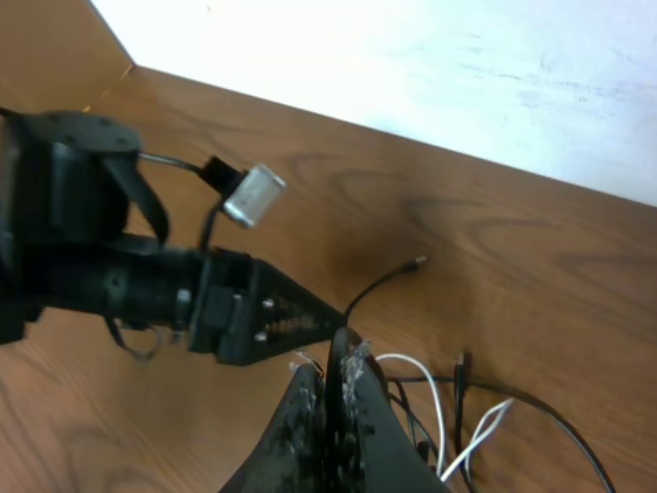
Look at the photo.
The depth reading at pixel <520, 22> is 41.4 centimetres.
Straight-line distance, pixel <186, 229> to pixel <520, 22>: 50.2 centimetres.
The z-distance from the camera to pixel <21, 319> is 24.3 centimetres.
